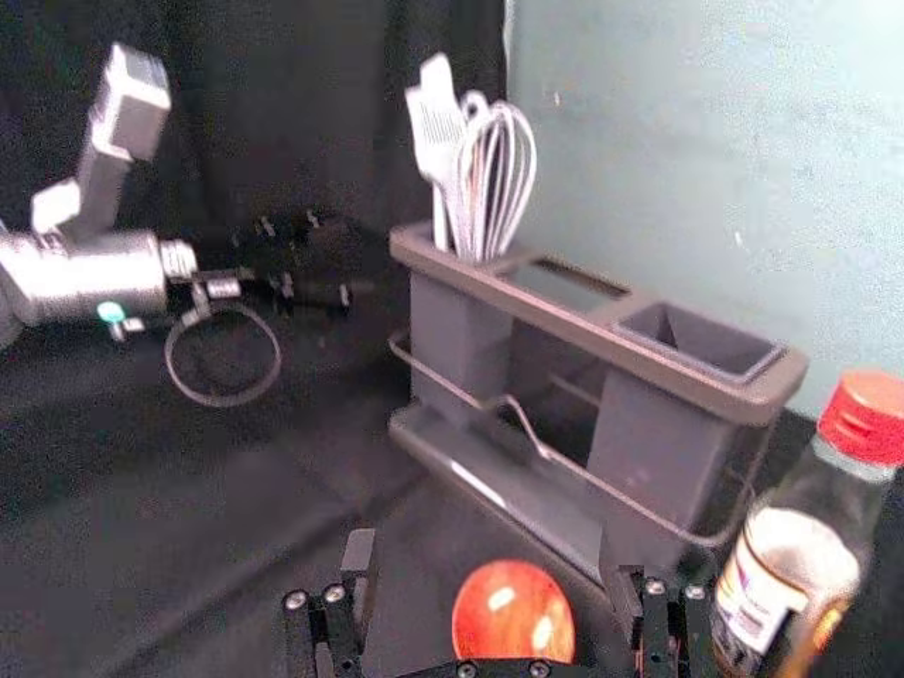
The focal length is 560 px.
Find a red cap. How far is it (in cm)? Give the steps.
Location: (862, 423)
Endpoints: (860, 372), (860, 459)
Size in pixels = 459 − 372 = 87 px
Actual size ≈ 3.3 cm
Depth = focal length × actual size / size in pixels = 560 × 3.3 / 87 = 21.2 cm
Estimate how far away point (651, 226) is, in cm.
83.2
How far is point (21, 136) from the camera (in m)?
0.657
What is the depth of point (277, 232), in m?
0.454
